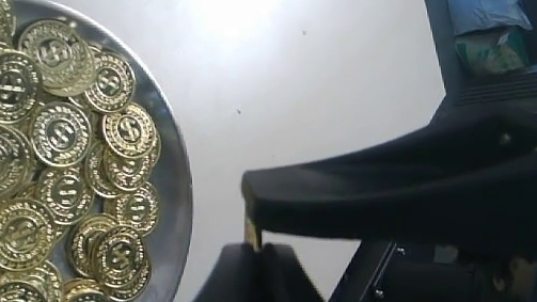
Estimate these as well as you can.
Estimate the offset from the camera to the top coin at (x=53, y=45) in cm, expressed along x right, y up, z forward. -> (-10.2, 4.8, 26.5)
